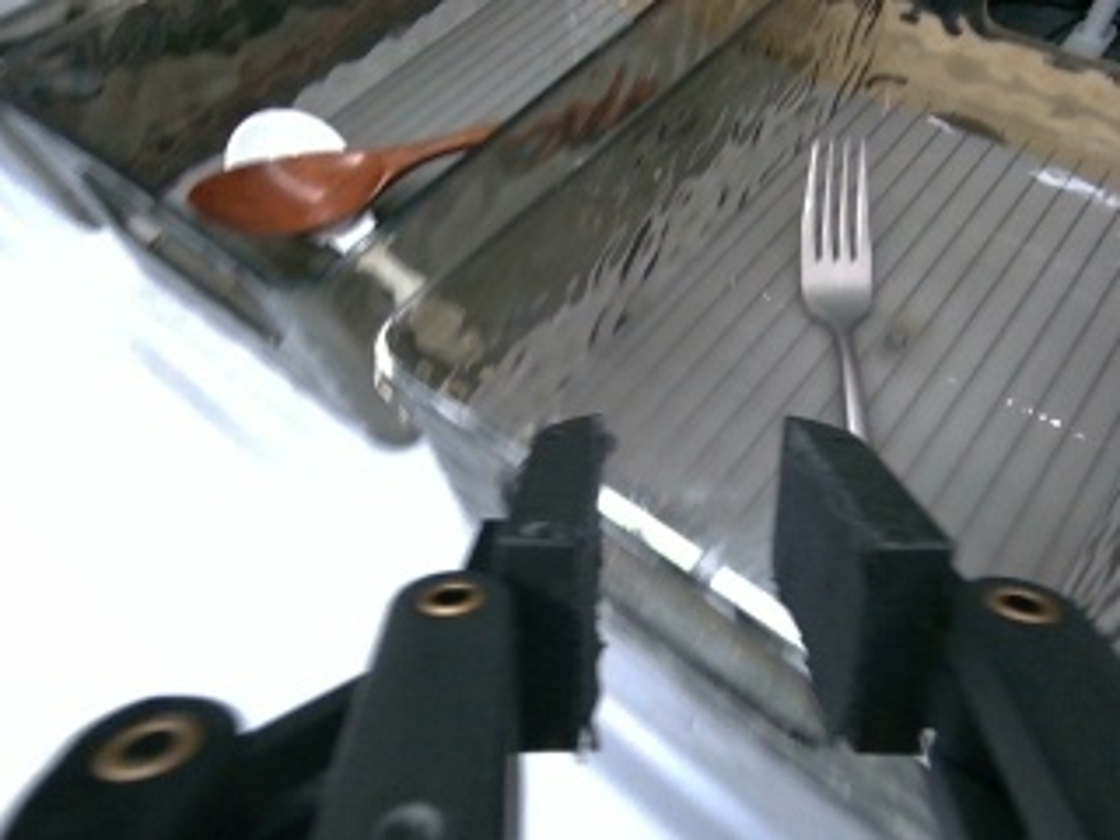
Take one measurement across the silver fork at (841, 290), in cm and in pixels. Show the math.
True size ≈ 2.2 cm
Edges: (803, 290), (869, 290)
Apparent size = 869 - 803 = 66 px
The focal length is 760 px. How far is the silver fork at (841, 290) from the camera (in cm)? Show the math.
Depth = focal length · true size / apparent size = 760 · 2.2 / 66 = 25.3 cm
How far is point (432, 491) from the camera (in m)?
0.228
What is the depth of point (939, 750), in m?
0.070
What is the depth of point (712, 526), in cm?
21.7
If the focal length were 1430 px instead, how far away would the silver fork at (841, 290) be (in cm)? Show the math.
Depth = focal length · true size / apparent size = 1430 · 2.2 / 66 = 47.7 cm
